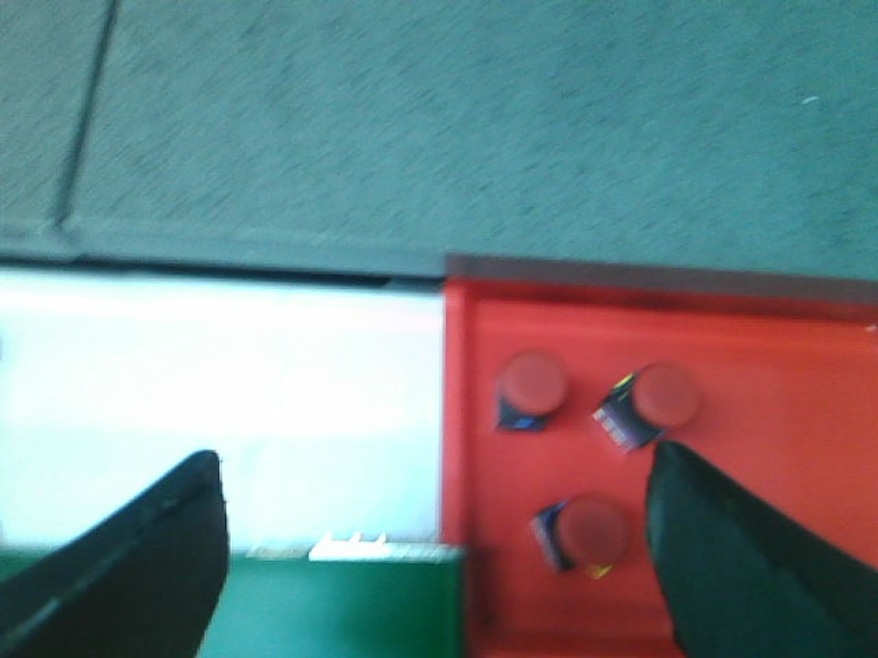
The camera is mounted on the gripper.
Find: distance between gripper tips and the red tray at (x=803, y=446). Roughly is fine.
41 centimeters

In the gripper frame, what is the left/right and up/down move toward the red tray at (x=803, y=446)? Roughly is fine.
right 24 centimeters and down 17 centimeters

